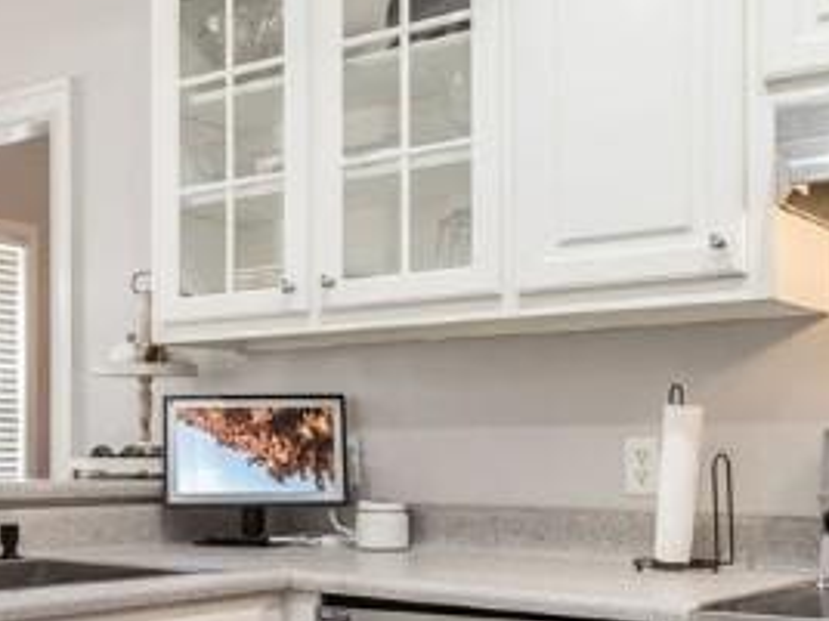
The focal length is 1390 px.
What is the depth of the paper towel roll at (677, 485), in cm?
238.1
